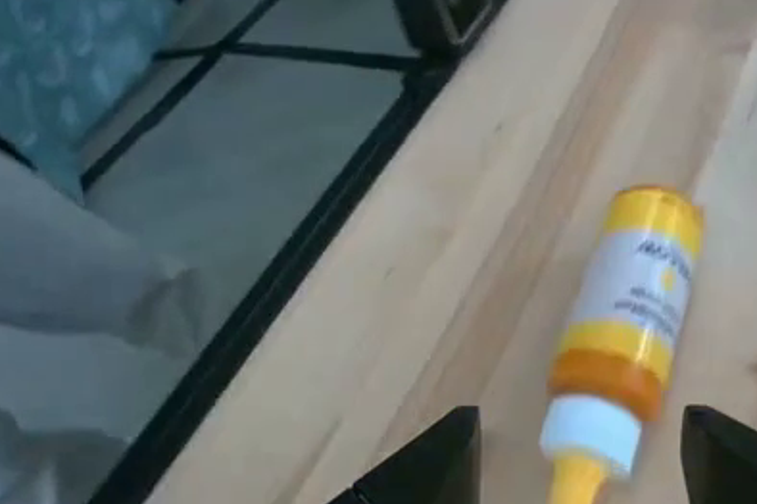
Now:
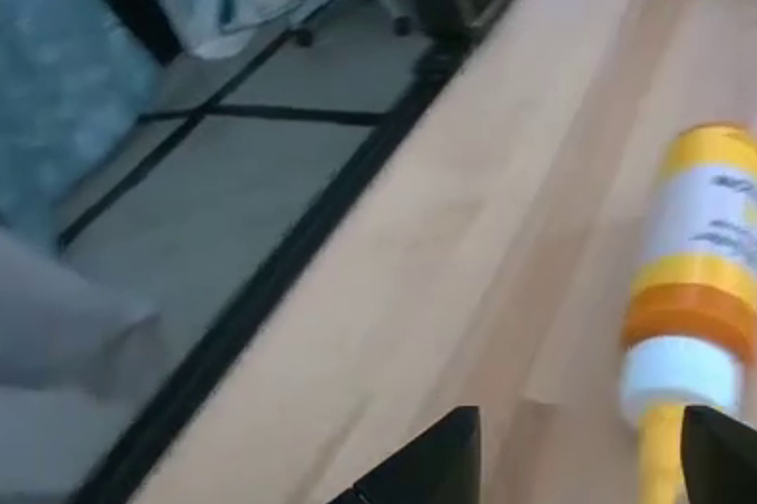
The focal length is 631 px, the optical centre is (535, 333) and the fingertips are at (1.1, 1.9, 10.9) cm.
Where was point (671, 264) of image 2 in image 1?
[592, 329]
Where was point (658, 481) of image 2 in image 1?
out of view
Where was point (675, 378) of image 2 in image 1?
[584, 435]
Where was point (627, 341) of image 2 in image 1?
[553, 393]
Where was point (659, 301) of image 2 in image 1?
[578, 364]
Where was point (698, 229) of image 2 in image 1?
[619, 296]
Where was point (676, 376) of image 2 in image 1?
[586, 434]
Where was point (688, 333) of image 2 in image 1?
[600, 395]
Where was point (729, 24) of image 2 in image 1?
[701, 48]
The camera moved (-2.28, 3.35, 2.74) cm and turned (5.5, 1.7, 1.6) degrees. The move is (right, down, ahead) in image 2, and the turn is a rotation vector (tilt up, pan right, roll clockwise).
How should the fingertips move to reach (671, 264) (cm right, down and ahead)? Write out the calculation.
In image 1: (592, 329)
Lens distortion: small
With the camera's turn undone = (592, 329) rotated by (-5.5, -1.7, -1.6) degrees = (574, 388)
Disparity in y = 388 - 264 = 124 px
Pixels from centre = 388 - 333 = 55 px
Depth = (focal length × move down - pixels from centre × move ahead) / disparity = (631 × 3.35 - 55 × 2.74) / 124 = (2113.85 - 150.7) / 124 = 1963.15 / 124 = 15.8 cm
Right of the camera = (x - centre x) × depth / focal length = (671 - 535) × 15.8 / 631 = 3.4 cm
Down from the camera = (y - centre y) × depth / focal length = (264 - 333) × 15.8 / 631 = -1.7 cm
From the fingertips = (right, down, depth) - fingertips = (3.4, -1.7, 15.8) - (1.1, 1.9, 10.9) = (2.3, -3.6, 4.9) cm
Between the fingers? no
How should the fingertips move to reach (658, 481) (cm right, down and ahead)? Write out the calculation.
In image 1: out of view, so can't triangulate
Depth by eye ≈ 13.5 cm
Right of the camera = (x - centre x) × depth / focal length = (658 - 535) × 13.5 / 631 = 2.6 cm
Down from the camera = (y - centre y) × depth / focal length = (481 - 333) × 13.5 / 631 = 3.2 cm
From the fingertips = (right, down, depth) - fingertips = (2.6, 3.2, 13.5) - (1.1, 1.9, 10.9) = (1.5, 1.3, 2.6) cm
Between the fingers? no
